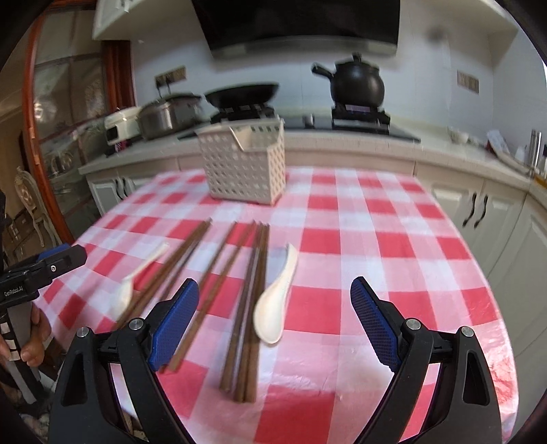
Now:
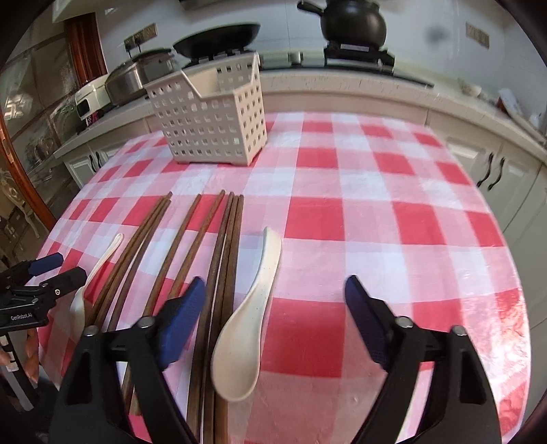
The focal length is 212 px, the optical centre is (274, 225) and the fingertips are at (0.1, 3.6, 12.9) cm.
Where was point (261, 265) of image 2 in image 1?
[285, 265]
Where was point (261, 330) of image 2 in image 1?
[284, 303]
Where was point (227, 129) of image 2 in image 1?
[259, 177]
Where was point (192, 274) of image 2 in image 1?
[234, 271]
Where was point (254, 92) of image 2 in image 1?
[279, 150]
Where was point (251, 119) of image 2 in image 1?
[276, 170]
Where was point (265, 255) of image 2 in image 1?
[287, 259]
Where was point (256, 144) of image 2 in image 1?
[278, 190]
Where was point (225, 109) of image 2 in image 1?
[259, 161]
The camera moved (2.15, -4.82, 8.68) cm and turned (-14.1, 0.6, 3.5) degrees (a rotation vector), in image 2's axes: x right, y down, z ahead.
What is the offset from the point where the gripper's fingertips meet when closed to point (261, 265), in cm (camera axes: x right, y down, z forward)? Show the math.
Same point in image 1: (285, 265)
Lens distortion: small
Corrected for the turn = (285, 265) rotated by (14.1, -0.6, -3.5) degrees = (283, 212)
Disparity in y = 212 − 265 = -53 px
Pixels from centre = 212 − 225 = -13 px
Depth = (focal length × move down − pixels from centre × move ahead) / disparity = (212 × (-4.82) − (-13) × 8.68) / (-53) = (-1021.84 − (-112.84)) / (-53) = -909 / (-53) = 17.2 cm
Right of the camera = (x − centre x) × depth / focal length = (261 − 274) × 17.2 / 212 = -1.1 cm
Down from the camera = (y − centre y) × depth / focal length = (265 − 225) × 17.2 / 212 = 3.2 cm
Offset = (right, down, depth) − fingertips = (-1.1, 3.2, 17.2) − (0.1, 3.6, 12.9) = (-1.2, -0.4, 4.3) cm
Is that point where the fingertips would close? no
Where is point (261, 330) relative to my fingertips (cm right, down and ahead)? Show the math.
Same point in image 1: (284, 303)
Lens distortion: small
Corrected for the turn = (284, 303) rotated by (14.1, -0.6, -3.5) degrees = (284, 247)
Disparity in y = 247 − 330 = -83 px
Pixels from centre = 247 − 225 = 22 px
Depth = (focal length × move down − pixels from centre × move ahead) / disparity = (212 × (-4.82) − 22 × 8.68) / (-83) = (-1021.84 − 190.96) / (-83) = -1212.8 / (-83) = 14.6 cm
Right of the camera ≈ -1.0 cm
Down from the camera ≈ 7.9 cm
Offset = (right, down, depth) − fingertips = (-1.0, 7.9, 14.6) − (0.1, 3.6, 12.9) = (-1.1, 4.3, 1.7) cm
Is that point where the fingertips would close? no
